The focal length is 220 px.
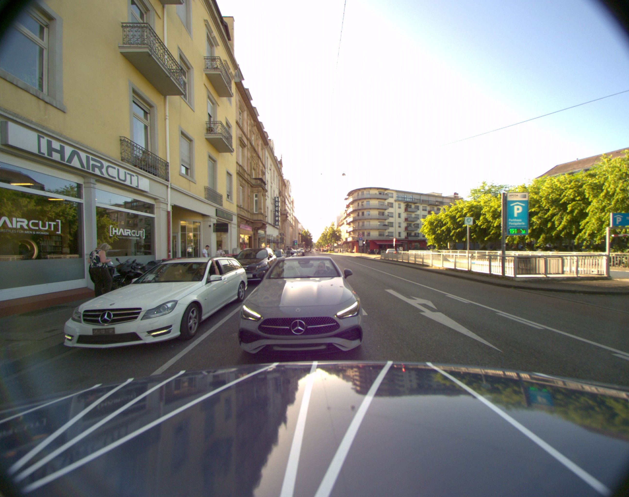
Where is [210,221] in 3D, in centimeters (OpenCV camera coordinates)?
(-680, -193, 1429)

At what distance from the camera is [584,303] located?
21.9 ft

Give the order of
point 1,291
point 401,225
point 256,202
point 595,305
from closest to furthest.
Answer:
1. point 1,291
2. point 595,305
3. point 256,202
4. point 401,225

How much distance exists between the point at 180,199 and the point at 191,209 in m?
0.99

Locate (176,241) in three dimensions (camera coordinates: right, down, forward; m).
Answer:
(-8.44, -0.58, 13.35)

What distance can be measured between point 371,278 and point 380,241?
50749 mm

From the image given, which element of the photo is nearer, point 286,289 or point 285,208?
point 286,289

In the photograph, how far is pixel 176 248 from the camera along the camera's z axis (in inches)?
526

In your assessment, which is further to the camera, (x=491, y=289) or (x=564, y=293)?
(x=491, y=289)

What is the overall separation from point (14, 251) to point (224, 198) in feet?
33.2

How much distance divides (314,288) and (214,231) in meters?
12.8

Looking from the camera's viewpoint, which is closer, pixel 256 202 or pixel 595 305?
pixel 595 305

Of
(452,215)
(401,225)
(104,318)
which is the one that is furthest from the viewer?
(401,225)

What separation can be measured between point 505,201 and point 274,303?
39.7 feet

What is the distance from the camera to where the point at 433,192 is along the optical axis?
7664cm

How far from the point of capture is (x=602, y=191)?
15.0m

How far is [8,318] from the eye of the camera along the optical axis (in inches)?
189

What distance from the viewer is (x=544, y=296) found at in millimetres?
7665

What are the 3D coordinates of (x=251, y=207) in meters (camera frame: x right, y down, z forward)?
(-6.88, -4.62, 23.64)

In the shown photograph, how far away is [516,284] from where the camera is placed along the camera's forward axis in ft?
30.5

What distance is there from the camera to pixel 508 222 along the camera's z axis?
10.2m

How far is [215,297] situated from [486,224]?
29.1 metres

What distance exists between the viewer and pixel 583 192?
1656cm
